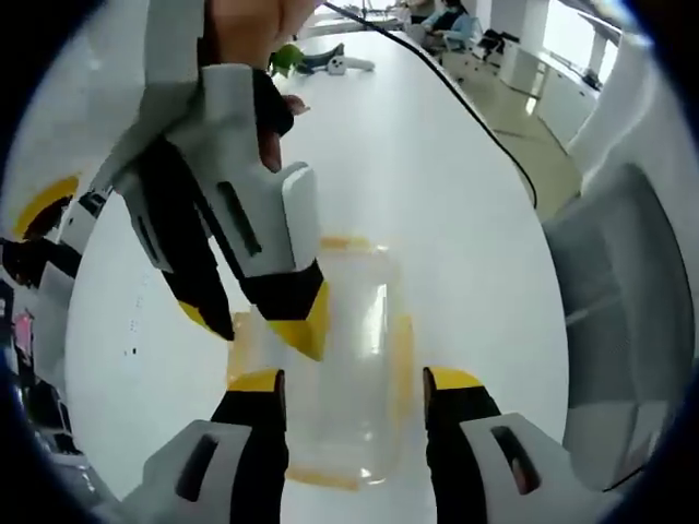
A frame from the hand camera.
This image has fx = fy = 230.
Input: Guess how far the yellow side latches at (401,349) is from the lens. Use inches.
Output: 7.9
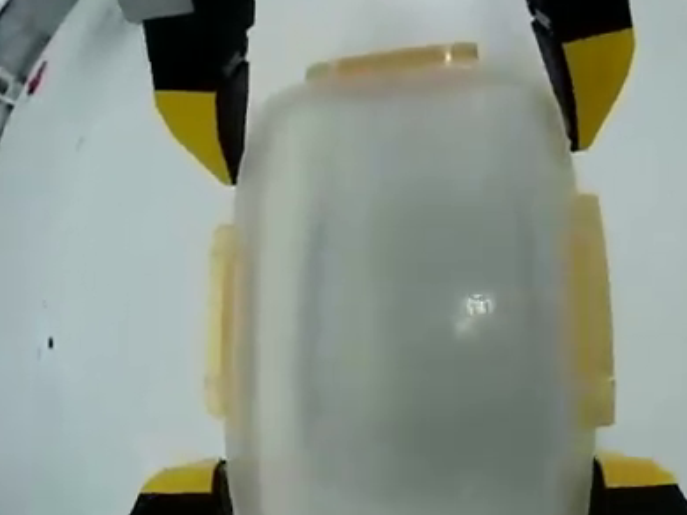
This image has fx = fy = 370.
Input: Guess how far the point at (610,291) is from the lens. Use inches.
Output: 5.3
